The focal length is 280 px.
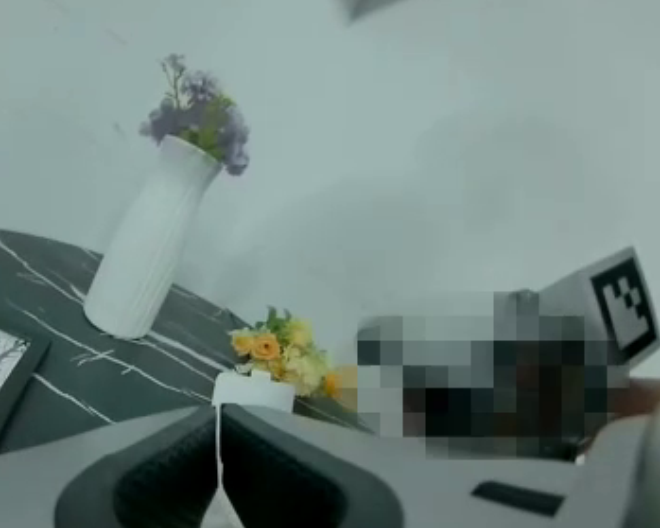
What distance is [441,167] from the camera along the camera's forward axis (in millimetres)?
577

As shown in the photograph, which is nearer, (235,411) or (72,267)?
(235,411)

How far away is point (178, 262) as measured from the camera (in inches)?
11.90

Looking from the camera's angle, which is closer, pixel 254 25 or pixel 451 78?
pixel 254 25

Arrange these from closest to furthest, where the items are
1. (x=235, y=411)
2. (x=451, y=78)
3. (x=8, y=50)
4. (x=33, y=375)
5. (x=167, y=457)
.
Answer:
1. (x=167, y=457)
2. (x=235, y=411)
3. (x=33, y=375)
4. (x=8, y=50)
5. (x=451, y=78)

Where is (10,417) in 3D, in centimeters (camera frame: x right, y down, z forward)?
(-19.8, 10.7, 9.3)

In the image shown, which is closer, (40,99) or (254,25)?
(40,99)

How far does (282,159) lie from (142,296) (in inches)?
22.75

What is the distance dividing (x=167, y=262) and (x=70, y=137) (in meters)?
0.310

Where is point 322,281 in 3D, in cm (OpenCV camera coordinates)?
(-1.5, 3.6, 61.8)

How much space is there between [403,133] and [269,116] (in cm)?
31.8

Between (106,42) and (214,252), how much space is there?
0.538 m

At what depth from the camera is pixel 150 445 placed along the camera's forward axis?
6.1 cm

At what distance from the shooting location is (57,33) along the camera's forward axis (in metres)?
0.223

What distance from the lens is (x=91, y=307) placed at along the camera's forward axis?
24.6 centimetres

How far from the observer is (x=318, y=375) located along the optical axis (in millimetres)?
416

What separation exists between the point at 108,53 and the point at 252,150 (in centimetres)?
39.3

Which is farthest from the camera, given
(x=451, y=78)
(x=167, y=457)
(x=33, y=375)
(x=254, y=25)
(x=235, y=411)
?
(x=451, y=78)

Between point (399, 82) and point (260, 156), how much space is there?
38.7 cm

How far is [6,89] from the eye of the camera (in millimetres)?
194

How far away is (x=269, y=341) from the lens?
0.403 metres

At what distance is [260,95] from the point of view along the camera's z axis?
614 millimetres

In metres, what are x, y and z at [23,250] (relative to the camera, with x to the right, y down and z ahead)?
(-0.430, -0.025, 0.252)
